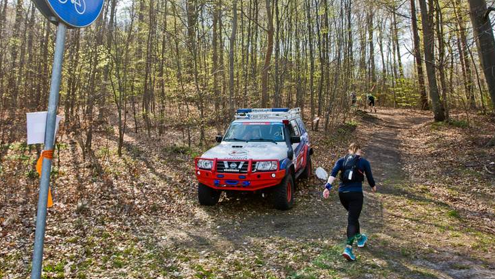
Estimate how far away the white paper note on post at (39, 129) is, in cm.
201.4
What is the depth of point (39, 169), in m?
2.041
